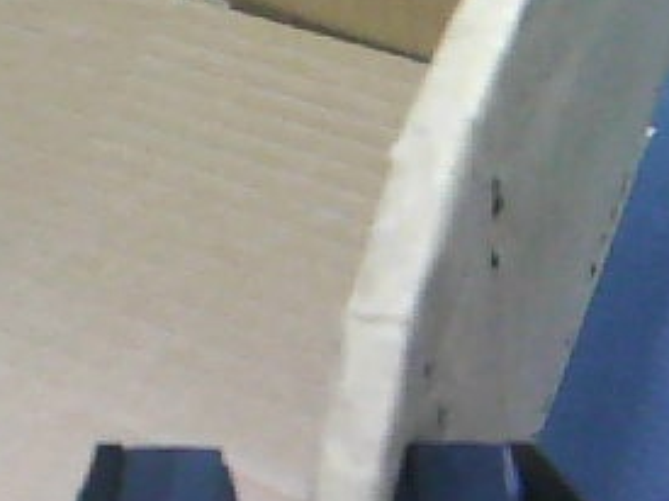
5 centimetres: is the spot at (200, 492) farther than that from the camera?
Yes.
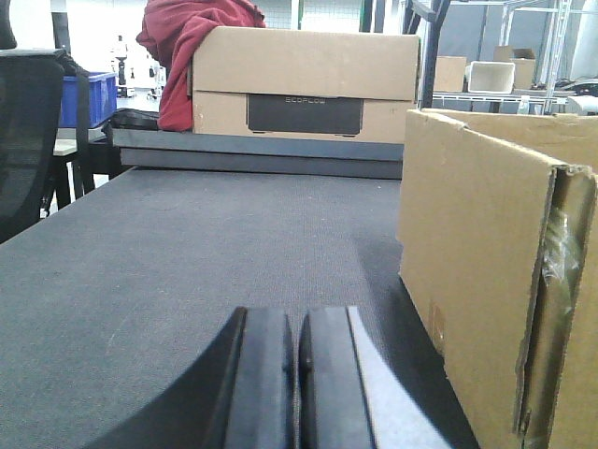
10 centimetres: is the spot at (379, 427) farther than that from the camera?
No.
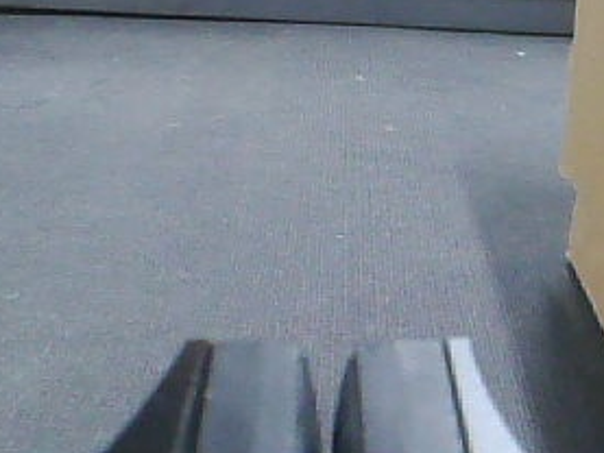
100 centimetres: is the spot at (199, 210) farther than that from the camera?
No.
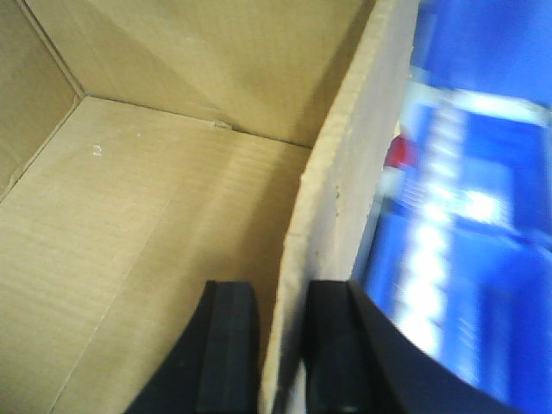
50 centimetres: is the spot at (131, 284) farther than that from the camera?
No.
